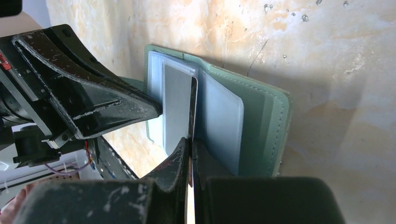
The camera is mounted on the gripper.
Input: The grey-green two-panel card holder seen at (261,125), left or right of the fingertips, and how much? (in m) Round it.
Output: 0.04 right
